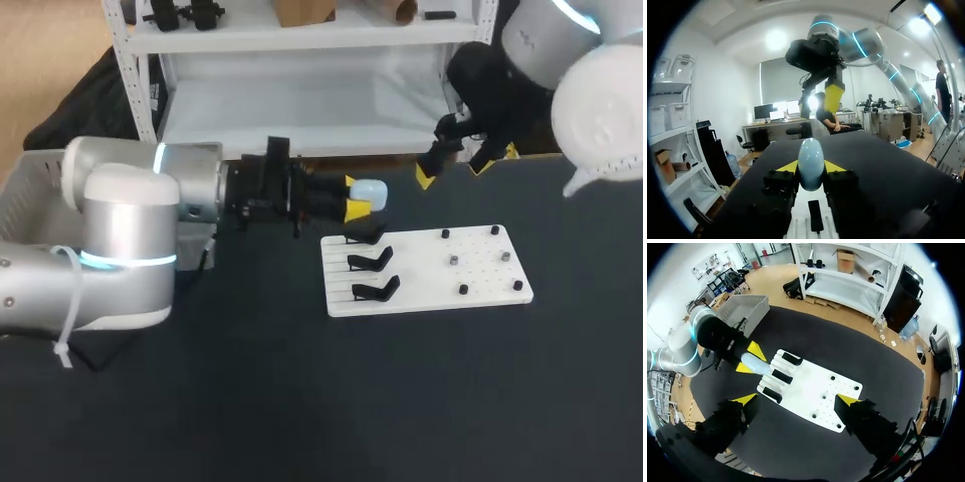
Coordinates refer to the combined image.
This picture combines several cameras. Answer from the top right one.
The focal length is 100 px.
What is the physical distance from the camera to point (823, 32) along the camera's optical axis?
0.185 m

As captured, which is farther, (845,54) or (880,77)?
(880,77)

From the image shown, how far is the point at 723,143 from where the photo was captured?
55.51 inches

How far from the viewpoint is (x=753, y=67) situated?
259.4cm

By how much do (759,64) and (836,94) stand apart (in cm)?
338.8

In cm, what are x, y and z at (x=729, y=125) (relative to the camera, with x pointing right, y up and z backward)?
(-164.3, -7.9, -165.7)

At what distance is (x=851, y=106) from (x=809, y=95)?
280.1cm

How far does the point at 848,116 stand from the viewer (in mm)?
2593

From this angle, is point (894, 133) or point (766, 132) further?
point (766, 132)

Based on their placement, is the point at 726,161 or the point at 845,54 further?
the point at 726,161

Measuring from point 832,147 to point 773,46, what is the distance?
254.3 cm

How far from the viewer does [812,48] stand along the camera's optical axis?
0.545 feet

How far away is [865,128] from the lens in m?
2.389

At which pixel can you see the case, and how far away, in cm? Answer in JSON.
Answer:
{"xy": [811, 164], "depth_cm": 8.2}

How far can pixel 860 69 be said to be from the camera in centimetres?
259.9

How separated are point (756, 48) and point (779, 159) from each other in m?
2.543

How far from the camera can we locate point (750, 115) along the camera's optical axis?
2.490 meters

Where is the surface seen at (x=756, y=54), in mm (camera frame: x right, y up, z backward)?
(-1393, 1714, -1993)
